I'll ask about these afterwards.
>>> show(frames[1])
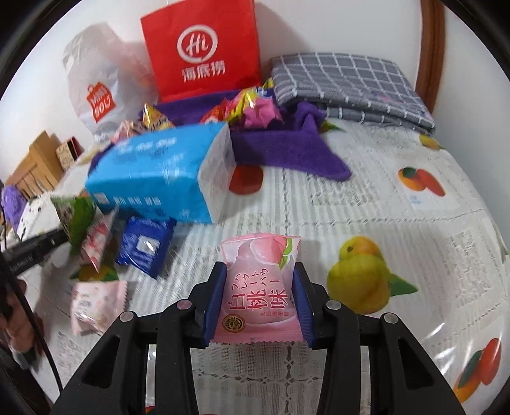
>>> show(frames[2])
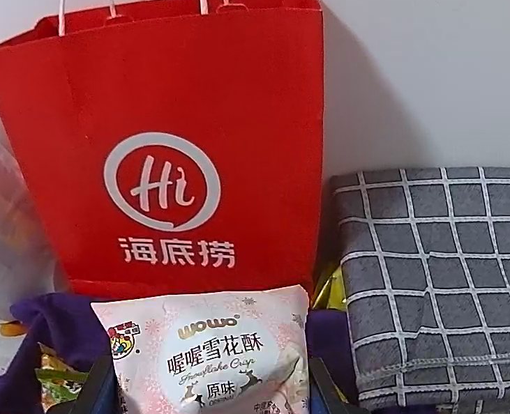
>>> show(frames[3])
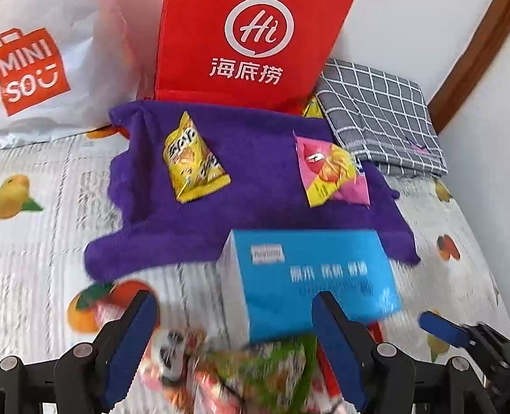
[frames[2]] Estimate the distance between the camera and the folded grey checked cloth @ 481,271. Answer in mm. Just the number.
346
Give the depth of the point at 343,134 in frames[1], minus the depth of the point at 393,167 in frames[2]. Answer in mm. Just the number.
-162
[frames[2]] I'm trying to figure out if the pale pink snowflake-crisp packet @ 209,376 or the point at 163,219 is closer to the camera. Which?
pale pink snowflake-crisp packet @ 209,376
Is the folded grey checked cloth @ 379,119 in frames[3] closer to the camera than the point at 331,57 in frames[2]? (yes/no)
no
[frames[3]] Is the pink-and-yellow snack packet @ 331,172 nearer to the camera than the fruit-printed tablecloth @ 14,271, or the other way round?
fruit-printed tablecloth
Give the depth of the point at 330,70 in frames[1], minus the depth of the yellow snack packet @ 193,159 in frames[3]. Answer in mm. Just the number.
53
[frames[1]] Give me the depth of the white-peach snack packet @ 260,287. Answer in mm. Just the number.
100
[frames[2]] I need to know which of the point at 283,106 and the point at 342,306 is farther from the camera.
point at 342,306
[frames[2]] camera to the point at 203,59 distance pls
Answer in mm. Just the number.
245
